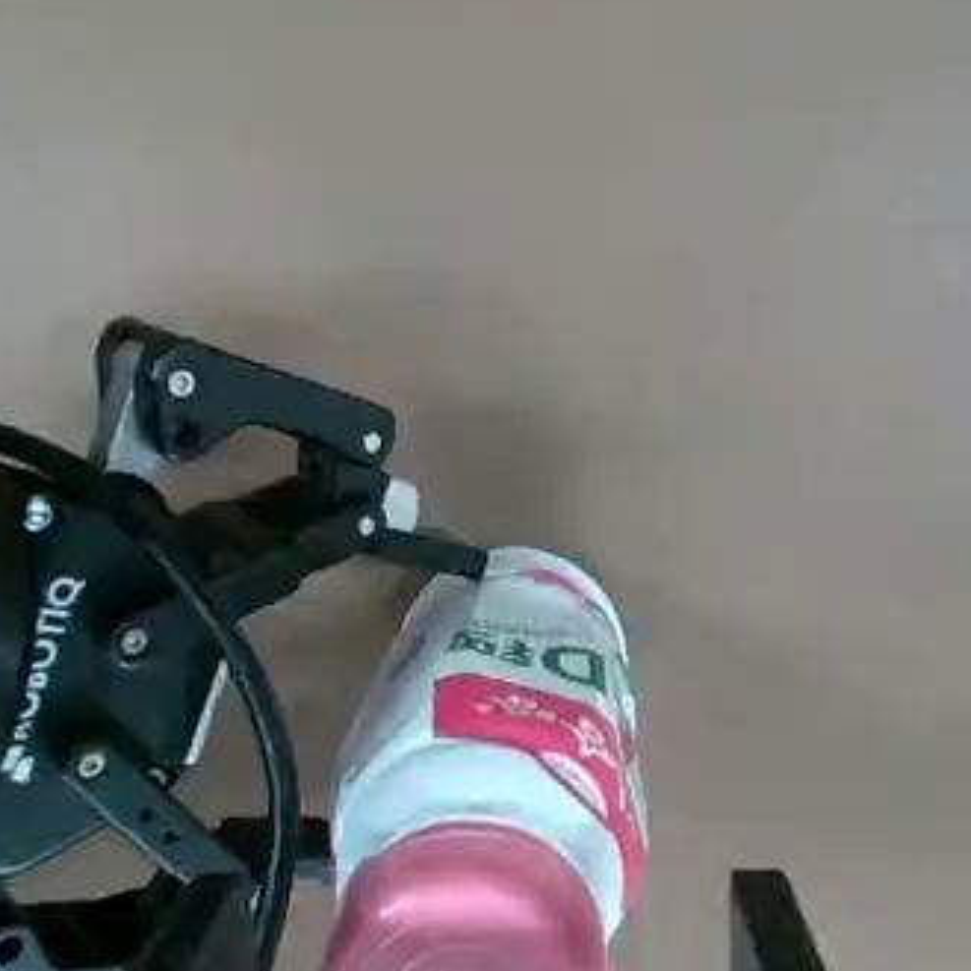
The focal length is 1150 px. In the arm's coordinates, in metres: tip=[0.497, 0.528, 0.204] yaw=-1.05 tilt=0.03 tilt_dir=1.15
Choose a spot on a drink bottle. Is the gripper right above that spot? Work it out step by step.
Drink bottle: pixel (503, 715)
Going straight down, the gripper lands at: (499, 904)
Error right in the image: about -0.002 m
Error up in the image: about 0.016 m
Image right, in the arm's axes = (cos(yaw), sin(yaw)) = (cos(-1.05), sin(-1.05)) = (0.498, -0.867)
Image up, in the arm's axes = (-sin(yaw), cos(yaw)) = (0.867, 0.498)
Move = error right * image right + error up * image up = -0.002 * (0.498, -0.867) + 0.016 * (0.867, 0.498) = (0.013, 0.010) m
Target = tip + move = (0.497, 0.528) + (0.013, 0.010) = (0.510, 0.538) m
Length of the move = sqrt(0.013^2 + 0.010^2) = 0.016 m
Lined up (within 0.02 m)? 0.016 < 0.02, so yes
